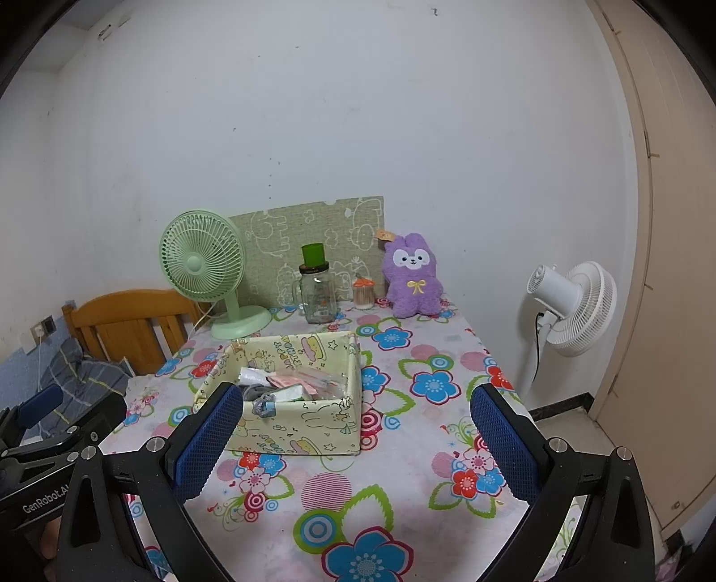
Depth ordering question: pixel 422,521 in front of pixel 375,358 relative to the camera? (Y/N) -> Y
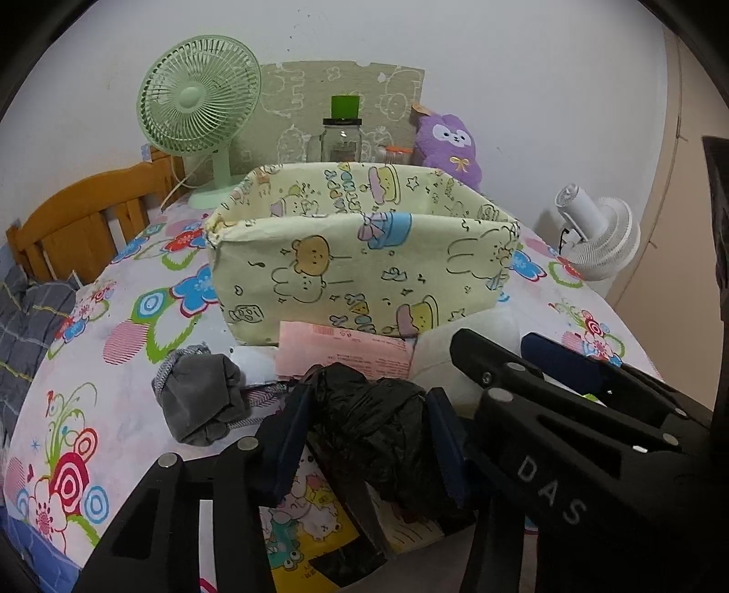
Depth ordering question: pixel 513,121 in front of pixel 248,247 relative to the camera? (Y/N) -> N
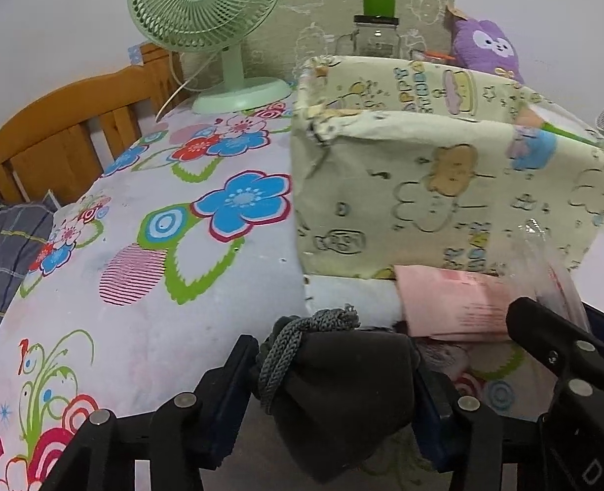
Depth ordering question: pixel 165,256 in front of pixel 167,362 relative to the camera? (Y/N) -> N
